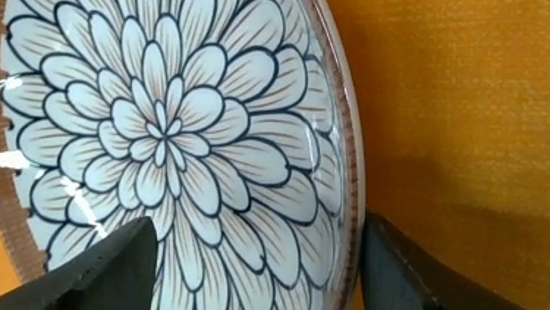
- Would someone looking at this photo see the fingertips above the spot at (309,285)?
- Yes.
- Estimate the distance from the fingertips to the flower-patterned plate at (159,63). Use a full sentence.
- Right now, the flower-patterned plate is 3.7 in from the gripper tips.
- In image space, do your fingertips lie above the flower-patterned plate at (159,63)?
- No.
